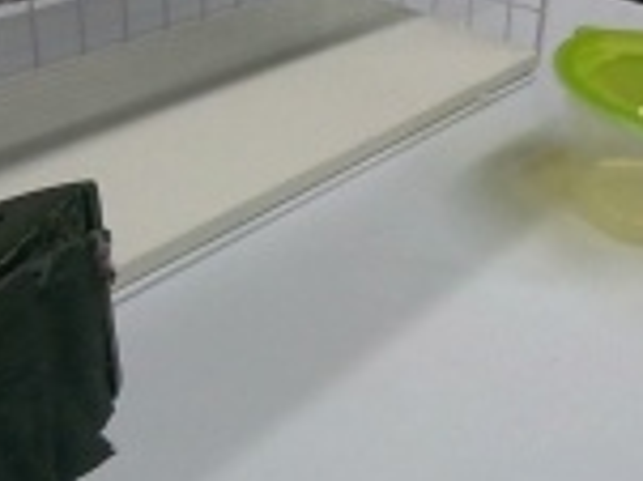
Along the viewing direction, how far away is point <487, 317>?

I'd estimate 328 mm.

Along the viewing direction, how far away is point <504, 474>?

I'd estimate 266 mm.

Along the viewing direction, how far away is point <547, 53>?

I'd estimate 531 mm.

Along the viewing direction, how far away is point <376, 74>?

I'd estimate 467 mm.

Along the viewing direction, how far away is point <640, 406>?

I'd estimate 289 mm.

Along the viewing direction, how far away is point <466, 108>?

I'd estimate 461 mm.

